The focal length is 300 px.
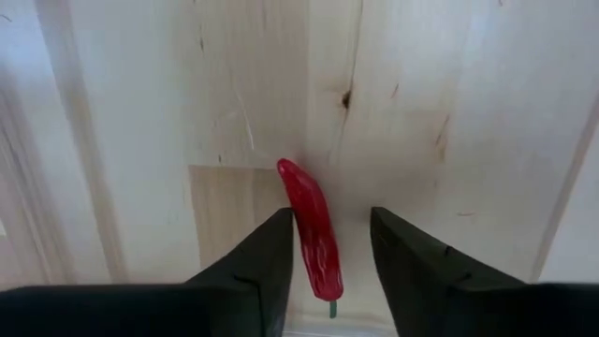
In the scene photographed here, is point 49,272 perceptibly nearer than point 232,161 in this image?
No

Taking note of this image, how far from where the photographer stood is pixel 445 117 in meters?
0.095

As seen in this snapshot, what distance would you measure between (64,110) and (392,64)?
0.114 meters

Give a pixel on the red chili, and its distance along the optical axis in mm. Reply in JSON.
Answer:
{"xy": [314, 232], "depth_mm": 105}

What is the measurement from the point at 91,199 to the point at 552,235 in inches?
6.84

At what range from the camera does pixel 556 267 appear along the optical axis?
11.0cm

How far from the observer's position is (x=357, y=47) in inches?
3.56

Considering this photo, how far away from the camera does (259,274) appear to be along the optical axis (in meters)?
0.061

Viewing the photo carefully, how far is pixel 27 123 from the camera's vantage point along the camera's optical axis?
0.110m

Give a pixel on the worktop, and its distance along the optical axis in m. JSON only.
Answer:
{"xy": [449, 111], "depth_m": 0.094}

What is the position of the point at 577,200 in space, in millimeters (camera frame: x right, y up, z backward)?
(92, -10, -101)

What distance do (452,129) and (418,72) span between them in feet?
0.070

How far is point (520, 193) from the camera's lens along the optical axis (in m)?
0.102

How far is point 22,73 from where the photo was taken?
0.104m

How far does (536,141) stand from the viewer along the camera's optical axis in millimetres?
95

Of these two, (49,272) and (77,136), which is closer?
(77,136)

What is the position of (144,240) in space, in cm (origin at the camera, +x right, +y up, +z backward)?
(-6.6, -2.9, -12.5)

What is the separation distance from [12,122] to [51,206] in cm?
3.5

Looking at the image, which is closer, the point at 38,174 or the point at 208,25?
the point at 208,25
